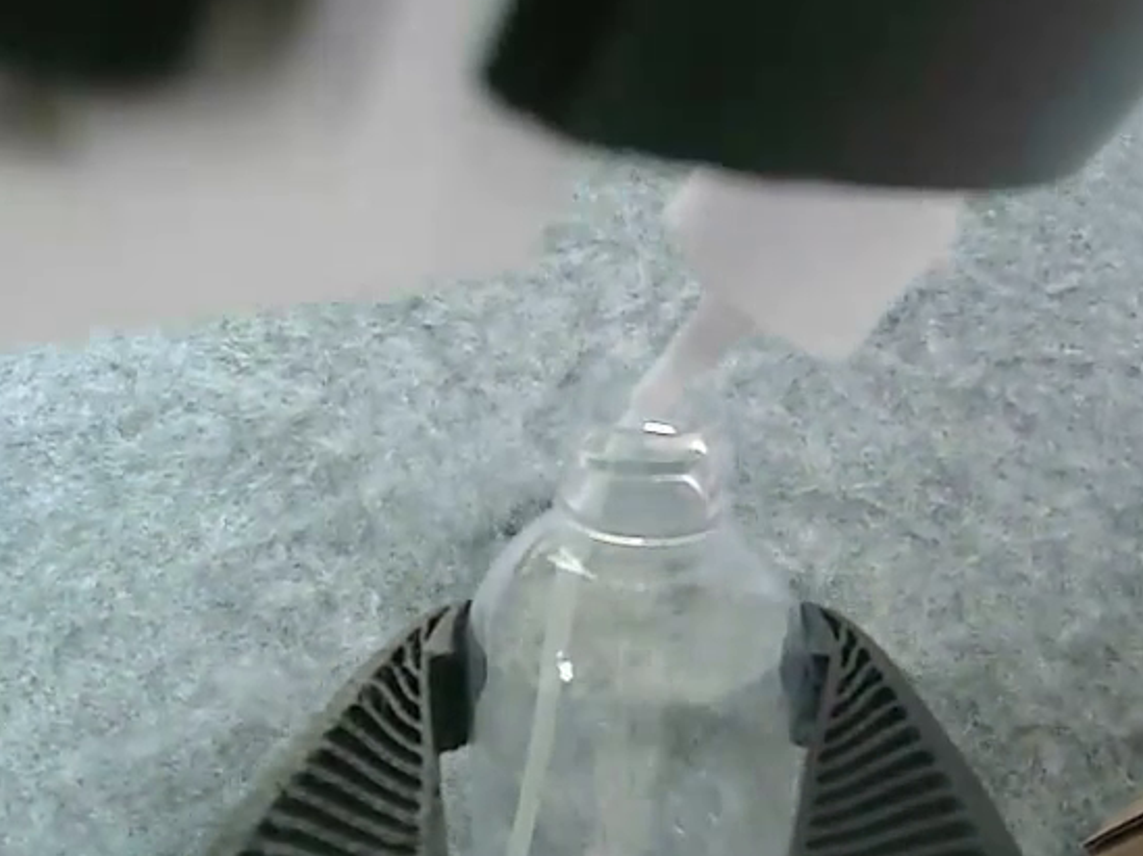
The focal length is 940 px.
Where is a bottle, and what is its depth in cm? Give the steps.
Location: (629, 675)
Opposite edges: (479, 693), (785, 693)
Size in the image = 785 − 479 = 306 px
Physical size ≈ 3.9 cm
Depth = focal length × physical size ÷ size in the image = 940 × 3.9 ÷ 306 = 12.0 cm
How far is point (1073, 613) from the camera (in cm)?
22.8
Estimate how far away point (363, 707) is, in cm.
10.4
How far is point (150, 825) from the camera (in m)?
0.19
